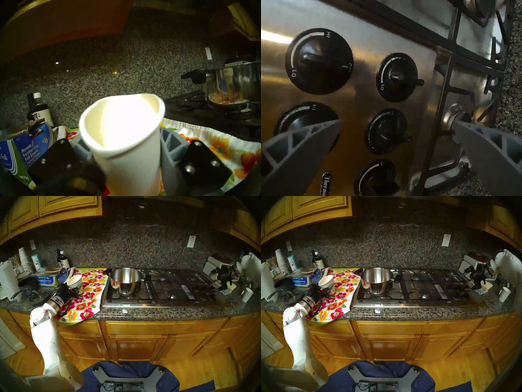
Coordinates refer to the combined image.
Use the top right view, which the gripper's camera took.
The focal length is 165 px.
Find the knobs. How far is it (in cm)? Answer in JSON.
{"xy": [319, 60], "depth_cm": 14.3}
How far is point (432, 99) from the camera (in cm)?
27.6
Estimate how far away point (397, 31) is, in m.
0.220
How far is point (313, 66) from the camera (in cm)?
15.4
